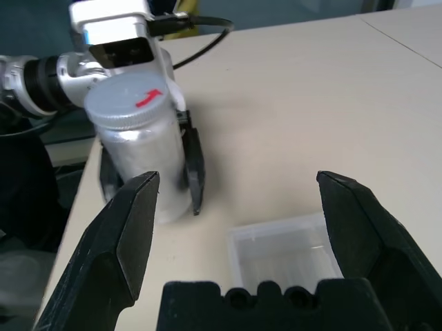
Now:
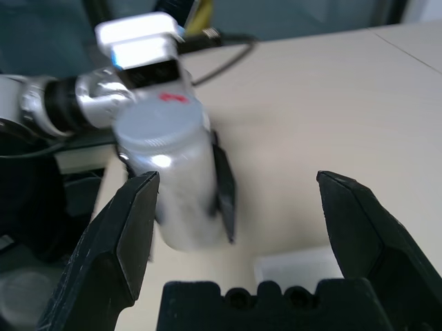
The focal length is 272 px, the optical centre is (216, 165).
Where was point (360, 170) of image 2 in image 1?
[339, 148]
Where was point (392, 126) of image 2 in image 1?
[372, 106]
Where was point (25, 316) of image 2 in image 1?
[15, 298]
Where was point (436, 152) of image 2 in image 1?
[413, 130]
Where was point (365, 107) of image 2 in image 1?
[347, 89]
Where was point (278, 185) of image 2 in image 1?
[260, 164]
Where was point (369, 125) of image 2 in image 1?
[350, 105]
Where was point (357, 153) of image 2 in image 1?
[337, 132]
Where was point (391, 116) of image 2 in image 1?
[372, 96]
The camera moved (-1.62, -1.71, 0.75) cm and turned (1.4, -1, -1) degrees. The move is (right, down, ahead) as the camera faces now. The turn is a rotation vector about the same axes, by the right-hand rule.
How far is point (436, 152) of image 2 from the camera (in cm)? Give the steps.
Match in image 1: (413, 130)
Lens distortion: too large to triangulate
Depth ≈ 34.9 cm
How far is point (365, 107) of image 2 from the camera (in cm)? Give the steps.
Match in image 1: (347, 89)
Lens distortion: small
With the camera's turn undone = (347, 89) rotated by (-1.4, 1, 1) degrees = (353, 98)
Shift in x = 353 − 365 = -12 px
Pixels from centre = 353 − 216 = 137 px
Depth = (focal length × move right − pixels from centre × move ahead) / shift = (272 × (-1.62) − 137 × 0.75) / (-12) = (-440.64 − 102.75) / (-12) = -543.39 / (-12) = 45.3 cm
